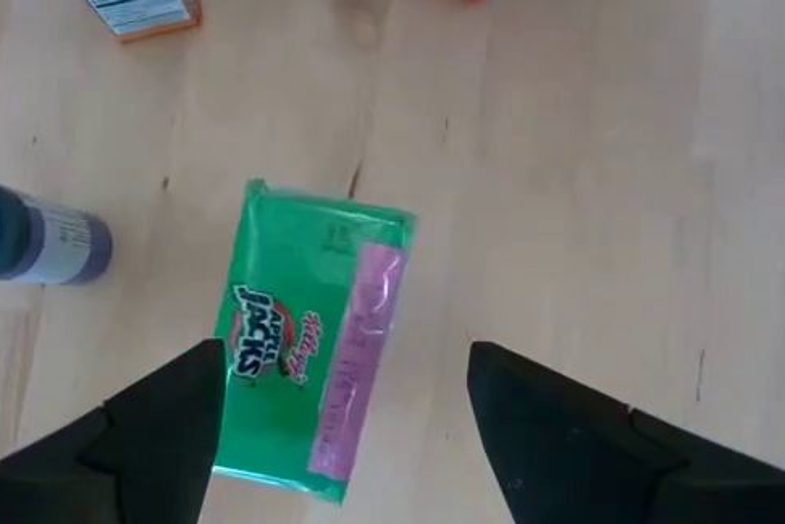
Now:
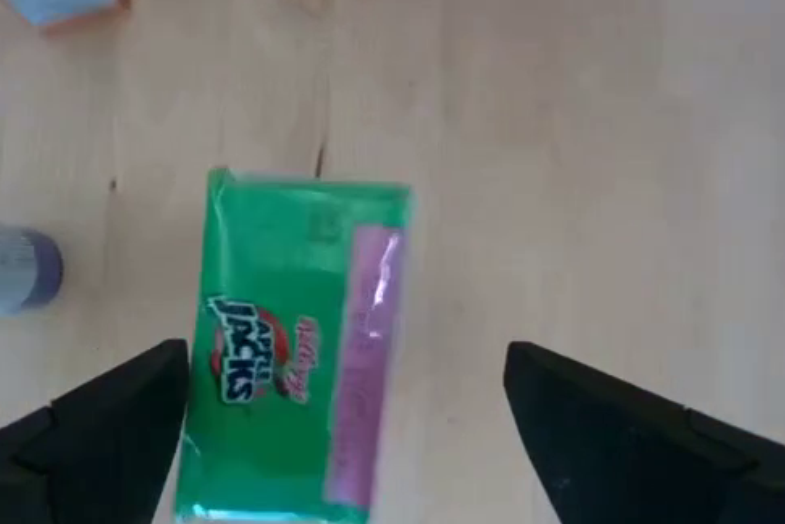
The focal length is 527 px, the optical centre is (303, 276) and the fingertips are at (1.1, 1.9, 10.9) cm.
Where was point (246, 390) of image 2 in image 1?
[254, 366]
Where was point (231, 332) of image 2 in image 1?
[249, 316]
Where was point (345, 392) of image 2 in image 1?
[338, 379]
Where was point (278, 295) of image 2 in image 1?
[292, 290]
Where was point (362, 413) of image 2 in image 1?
[350, 399]
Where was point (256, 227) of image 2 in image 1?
[281, 232]
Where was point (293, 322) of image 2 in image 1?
[301, 315]
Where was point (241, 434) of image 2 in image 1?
[246, 403]
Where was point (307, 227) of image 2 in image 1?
[323, 237]
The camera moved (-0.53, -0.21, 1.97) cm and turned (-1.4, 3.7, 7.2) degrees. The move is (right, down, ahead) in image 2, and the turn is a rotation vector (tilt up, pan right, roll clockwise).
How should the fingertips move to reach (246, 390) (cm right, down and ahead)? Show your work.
Same point in image 1: (254, 366)
Lens distortion: small
With the camera's turn undone = (254, 366) rotated by (1.4, -3.7, -7.2) degrees = (231, 361)
Shift in y = 361 - 390 = -29 px
Pixels from centre = 361 - 276 = 85 px
Depth = (focal length * move down - pixels from centre * move ahead) / shift = (527 * (-0.21) - 85 * 1.97) / (-29) = (-110.67 - 167.45) / (-29) = -278.12 / (-29) = 9.6 cm
Right of the camera = (x - centre x) * depth / focal length = (246 - 303) * 9.6 / 527 = -1.0 cm
Down from the camera = (y - centre y) * depth / focal length = (390 - 276) * 9.6 / 527 = 2.1 cm
From the fingertips = (right, down, depth) - fingertips = (-1.0, 2.1, 9.6) - (1.1, 1.9, 10.9) = (-2.1, 0.2, -1.3) cm
Between the fingers? maybe
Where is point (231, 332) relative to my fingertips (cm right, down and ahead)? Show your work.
Same point in image 1: (249, 316)
Lens distortion: small
With the camera's turn undone = (249, 316) rotated by (1.4, -3.7, -7.2) degrees = (219, 312)
Shift in y = 312 - 332 = -20 px
Pixels from centre = 312 - 276 = 36 px
Depth = (focal length * move down - pixels from centre * move ahead) / shift = (527 * (-0.21) - 36 * 1.97) / (-20) = (-110.67 - 70.92) / (-20) = -181.59 / (-20) = 9.1 cm
Right of the camera = (x - centre x) * depth / focal length = (231 - 303) * 9.1 / 527 = -1.2 cm
Down from the camera = (y - centre y) * depth / focal length = (332 - 276) * 9.1 / 527 = 1.0 cm
From the fingertips = (right, down, depth) - fingertips = (-1.2, 1.0, 9.1) - (1.1, 1.9, 10.9) = (-2.3, -0.9, -1.8) cm
Between the fingers? maybe
